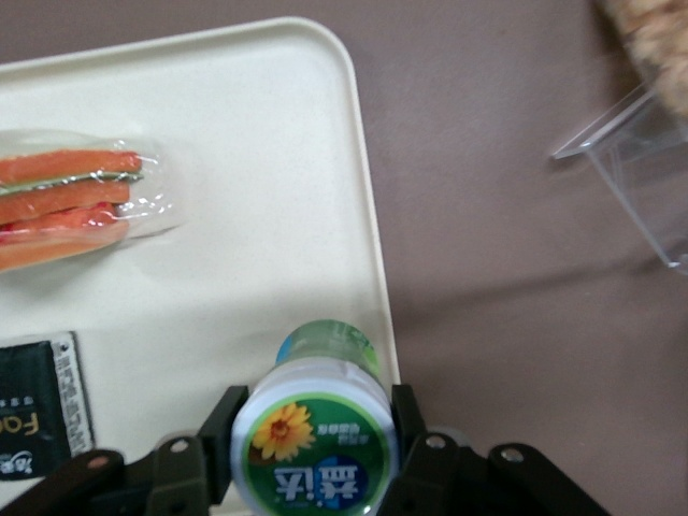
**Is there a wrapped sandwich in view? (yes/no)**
Yes

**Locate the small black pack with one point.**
(33, 407)

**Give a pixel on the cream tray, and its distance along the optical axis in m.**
(248, 162), 0.233 m

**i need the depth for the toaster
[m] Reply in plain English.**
I don't see a toaster.

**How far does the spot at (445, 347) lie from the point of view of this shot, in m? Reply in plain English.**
About 0.240 m from the camera.

